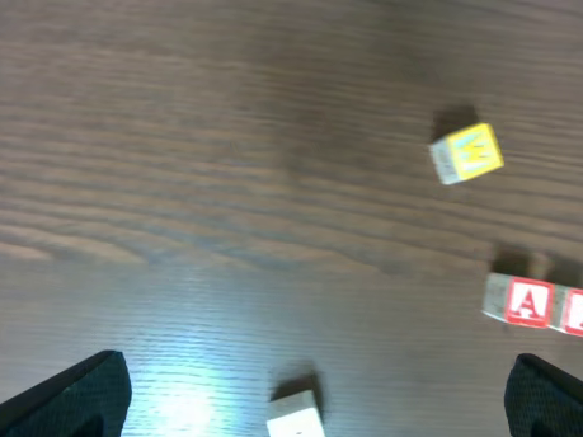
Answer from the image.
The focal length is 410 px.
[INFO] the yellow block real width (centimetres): 3.1
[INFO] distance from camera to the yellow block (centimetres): 26.3
